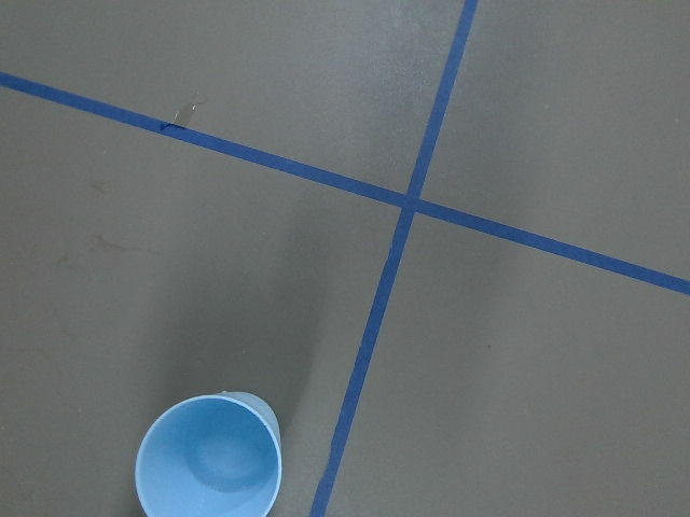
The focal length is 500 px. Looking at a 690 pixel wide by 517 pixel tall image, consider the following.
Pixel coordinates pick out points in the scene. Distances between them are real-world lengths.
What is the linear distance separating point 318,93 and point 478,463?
295mm

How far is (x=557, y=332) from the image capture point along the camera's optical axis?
0.363 meters

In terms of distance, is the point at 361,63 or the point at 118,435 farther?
the point at 361,63

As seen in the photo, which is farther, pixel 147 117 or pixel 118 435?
pixel 147 117

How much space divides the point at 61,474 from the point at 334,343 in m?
0.207

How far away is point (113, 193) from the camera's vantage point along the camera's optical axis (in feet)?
1.190

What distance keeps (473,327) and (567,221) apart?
0.108m

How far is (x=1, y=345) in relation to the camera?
34.7 cm

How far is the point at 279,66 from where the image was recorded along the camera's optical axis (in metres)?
0.379

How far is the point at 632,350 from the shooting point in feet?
1.193

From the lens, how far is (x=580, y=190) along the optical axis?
37.6 centimetres

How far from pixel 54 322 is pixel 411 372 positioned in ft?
0.837

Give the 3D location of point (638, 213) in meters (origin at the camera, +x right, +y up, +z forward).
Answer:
(0.222, 0.033, 0.376)

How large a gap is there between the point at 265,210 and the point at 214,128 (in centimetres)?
7.3

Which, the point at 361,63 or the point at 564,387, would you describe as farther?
the point at 361,63

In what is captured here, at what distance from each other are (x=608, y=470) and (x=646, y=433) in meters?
0.039

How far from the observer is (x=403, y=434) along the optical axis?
1.150 feet

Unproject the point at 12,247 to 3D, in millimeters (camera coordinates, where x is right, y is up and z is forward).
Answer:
(-238, 7, 355)

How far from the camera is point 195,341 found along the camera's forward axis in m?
0.353

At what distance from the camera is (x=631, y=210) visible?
1.234 ft

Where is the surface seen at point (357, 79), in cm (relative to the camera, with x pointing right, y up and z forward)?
(0.9, 13.6, 38.0)
